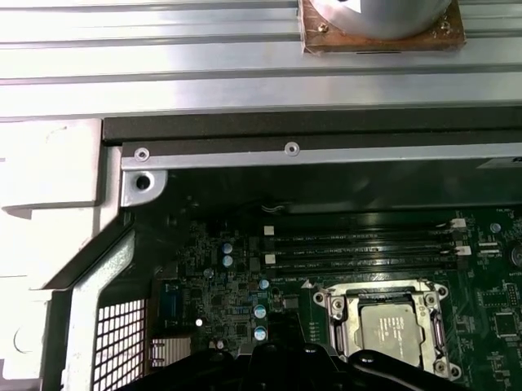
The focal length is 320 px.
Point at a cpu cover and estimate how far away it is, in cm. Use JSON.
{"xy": [350, 325], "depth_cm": 23.0}
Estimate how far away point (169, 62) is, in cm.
30.8
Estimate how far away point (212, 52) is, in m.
0.311
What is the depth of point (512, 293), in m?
0.244
